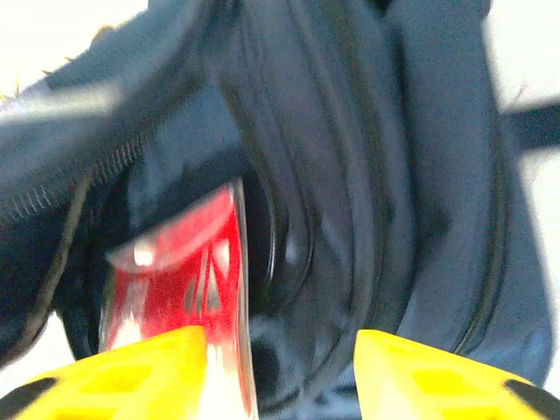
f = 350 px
Of the surface at (518,59) and the surface at (94,361), the more distant from the viewpoint is the surface at (518,59).
From the lens, the surface at (56,387) is about 2.4in away.
The surface at (408,362) has a depth from the camera of 2.8in.
From where the picture was taken, the surface at (64,385) is about 2.4in away.
